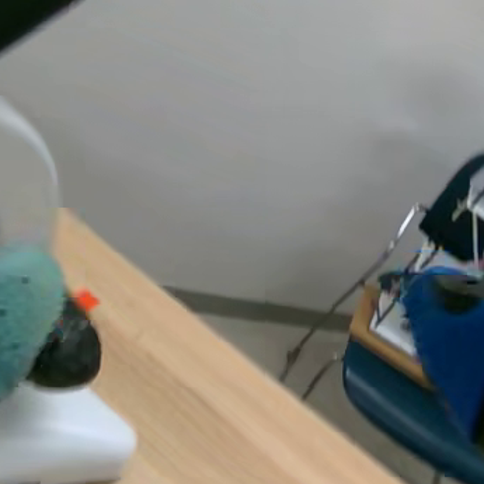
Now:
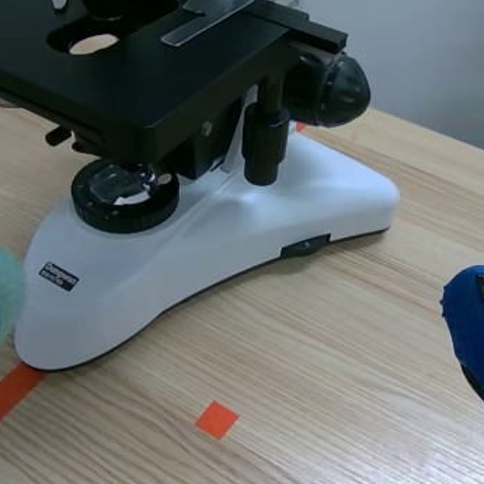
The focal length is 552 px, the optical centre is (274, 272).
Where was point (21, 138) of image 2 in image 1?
out of view
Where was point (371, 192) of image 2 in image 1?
[102, 442]
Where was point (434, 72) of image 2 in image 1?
[301, 217]
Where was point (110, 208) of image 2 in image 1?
out of view
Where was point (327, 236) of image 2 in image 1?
out of view
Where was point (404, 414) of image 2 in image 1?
out of view
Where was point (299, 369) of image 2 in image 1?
out of view
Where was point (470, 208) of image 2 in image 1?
[228, 455]
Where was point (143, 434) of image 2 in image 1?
out of view
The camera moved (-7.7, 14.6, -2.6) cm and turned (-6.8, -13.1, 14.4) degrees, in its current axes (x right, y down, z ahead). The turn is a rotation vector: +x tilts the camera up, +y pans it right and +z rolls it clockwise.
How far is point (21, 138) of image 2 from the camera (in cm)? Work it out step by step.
Same point in image 1: out of view, so can't triangulate
Depth: about 49.0 cm
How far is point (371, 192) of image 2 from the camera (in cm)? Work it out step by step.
Same point in image 1: (102, 442)
Lens distortion: small
Without the rotation = (102, 442) rotated by (6.8, 13.1, -14.4) degrees = (271, 388)
Parallax in y = 388 - 192 = 196 px
Pixels from centre = 388 - 272 = 116 px
Depth = (focal length * move down - pixels from centre * move ahead) / parallax = (552 * 14.6 - 116 * (-2.6)) / 196 = (8059.2 - (-301.6)) / 196 = 8360.8 / 196 = 42.7 cm
